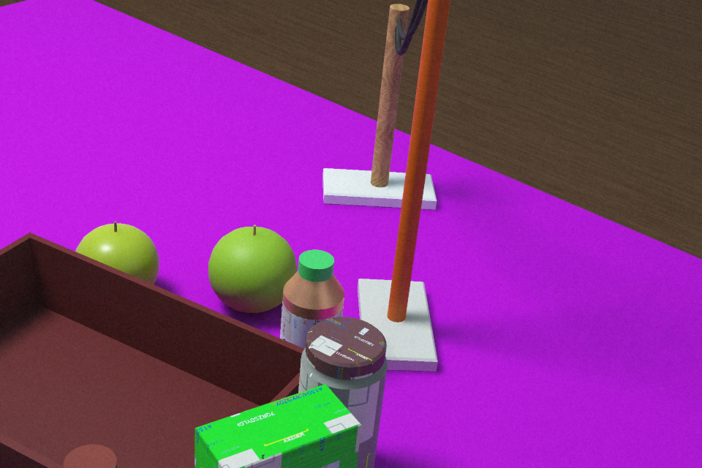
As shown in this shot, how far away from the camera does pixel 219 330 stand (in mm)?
865

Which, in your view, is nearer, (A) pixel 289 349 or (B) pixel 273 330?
(A) pixel 289 349

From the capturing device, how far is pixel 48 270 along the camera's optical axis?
3.096 ft

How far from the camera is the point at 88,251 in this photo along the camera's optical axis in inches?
37.40

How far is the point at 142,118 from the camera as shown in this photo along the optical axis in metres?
1.327

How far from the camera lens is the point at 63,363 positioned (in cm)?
90.5

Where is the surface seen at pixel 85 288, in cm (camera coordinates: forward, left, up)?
(92.8, 23.5, -4.8)

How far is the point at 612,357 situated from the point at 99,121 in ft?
2.287

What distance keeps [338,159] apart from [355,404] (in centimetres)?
56.8

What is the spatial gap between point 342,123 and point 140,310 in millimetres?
534

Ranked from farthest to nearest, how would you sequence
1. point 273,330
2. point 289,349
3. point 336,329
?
point 273,330, point 289,349, point 336,329

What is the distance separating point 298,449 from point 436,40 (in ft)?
1.261

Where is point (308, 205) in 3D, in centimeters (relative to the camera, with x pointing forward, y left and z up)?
(117.7, 4.8, 3.2)

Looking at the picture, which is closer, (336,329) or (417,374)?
(336,329)

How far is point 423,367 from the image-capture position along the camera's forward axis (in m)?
0.939

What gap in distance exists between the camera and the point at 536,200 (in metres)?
1.233

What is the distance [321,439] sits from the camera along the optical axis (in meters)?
0.587

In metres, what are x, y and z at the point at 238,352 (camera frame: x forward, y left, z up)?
(0.866, 0.094, -0.098)

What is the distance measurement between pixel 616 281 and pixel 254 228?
1.296 feet

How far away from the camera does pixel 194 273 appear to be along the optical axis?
3.427 feet

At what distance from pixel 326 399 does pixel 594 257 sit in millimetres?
597

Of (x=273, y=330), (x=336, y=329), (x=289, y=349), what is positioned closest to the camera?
(x=336, y=329)

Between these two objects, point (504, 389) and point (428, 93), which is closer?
point (428, 93)
